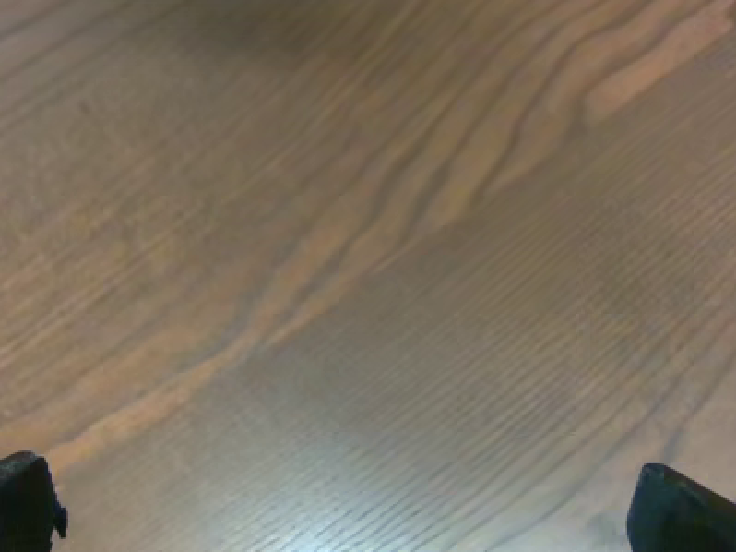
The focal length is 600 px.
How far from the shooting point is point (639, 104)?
0.349 metres

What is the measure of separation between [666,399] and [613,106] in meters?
0.168

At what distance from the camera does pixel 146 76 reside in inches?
13.57

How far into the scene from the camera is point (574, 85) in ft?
1.145

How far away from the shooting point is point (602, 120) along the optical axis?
348mm

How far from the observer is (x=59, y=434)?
33.4cm

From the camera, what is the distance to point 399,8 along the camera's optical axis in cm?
34.9

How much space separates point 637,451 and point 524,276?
0.116m

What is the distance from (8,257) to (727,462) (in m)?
0.428

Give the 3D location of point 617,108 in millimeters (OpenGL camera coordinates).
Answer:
(141, 95, -349)

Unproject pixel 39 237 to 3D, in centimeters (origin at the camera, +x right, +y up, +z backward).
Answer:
(-19.2, 2.3, -33.9)

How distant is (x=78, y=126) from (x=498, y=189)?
24.7cm

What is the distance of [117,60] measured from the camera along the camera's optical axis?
0.345 meters

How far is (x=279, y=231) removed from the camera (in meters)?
0.342

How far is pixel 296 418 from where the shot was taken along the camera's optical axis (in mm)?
337

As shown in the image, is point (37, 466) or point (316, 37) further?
point (316, 37)

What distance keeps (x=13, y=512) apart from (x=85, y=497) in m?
0.292

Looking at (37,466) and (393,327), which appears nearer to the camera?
(37,466)

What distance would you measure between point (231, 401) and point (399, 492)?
0.108 metres

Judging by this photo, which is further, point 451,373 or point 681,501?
point 451,373

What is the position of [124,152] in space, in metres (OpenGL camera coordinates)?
(-0.142, 0.072, -0.342)
